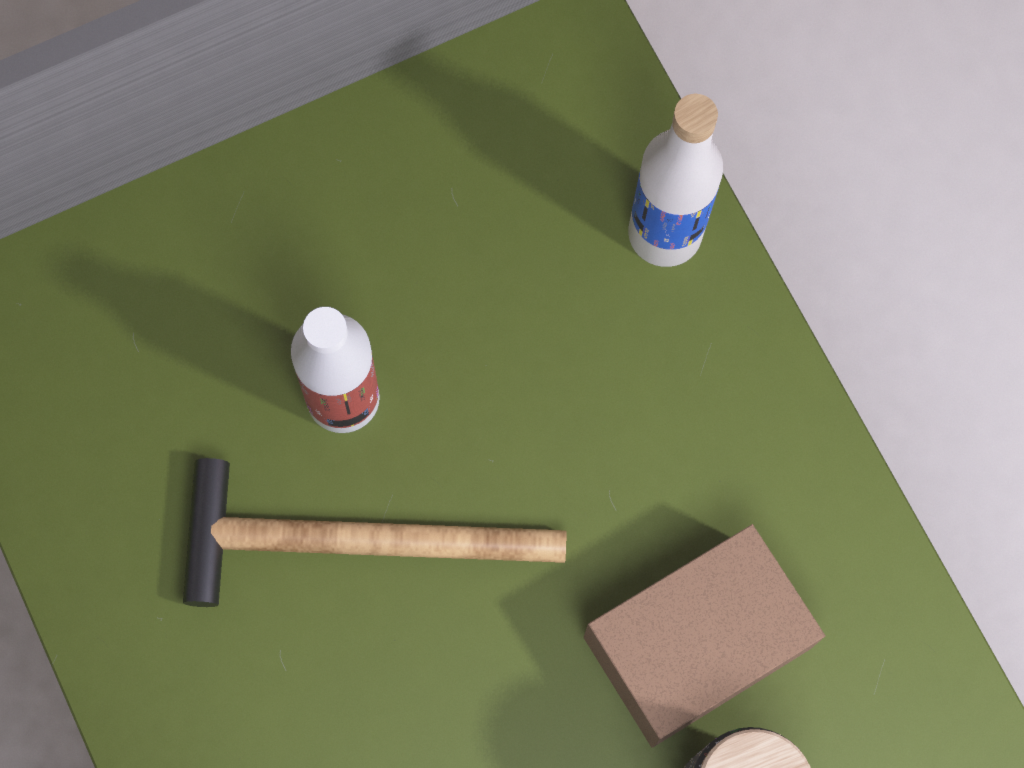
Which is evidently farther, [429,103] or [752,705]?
[429,103]

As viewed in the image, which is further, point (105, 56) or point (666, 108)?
point (666, 108)

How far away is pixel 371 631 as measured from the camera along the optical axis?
144.9 centimetres

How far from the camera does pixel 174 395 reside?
149.8cm

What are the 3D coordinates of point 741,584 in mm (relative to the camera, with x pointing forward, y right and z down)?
(1393, 167, 146)

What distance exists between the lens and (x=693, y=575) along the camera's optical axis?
54.90 inches

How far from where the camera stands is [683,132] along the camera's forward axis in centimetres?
132.1

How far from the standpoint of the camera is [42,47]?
1330mm

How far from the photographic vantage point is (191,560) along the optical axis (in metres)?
1.44

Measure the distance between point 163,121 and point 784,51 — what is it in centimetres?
99.6

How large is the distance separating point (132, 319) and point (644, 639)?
0.48 m

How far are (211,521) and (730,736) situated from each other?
42.8cm

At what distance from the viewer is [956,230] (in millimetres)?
2198

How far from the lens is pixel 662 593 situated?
4.562 feet

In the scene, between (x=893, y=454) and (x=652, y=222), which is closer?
(x=652, y=222)

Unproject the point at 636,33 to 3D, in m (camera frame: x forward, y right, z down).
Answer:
(1.590, 0.104, -0.292)

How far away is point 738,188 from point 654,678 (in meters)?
0.96
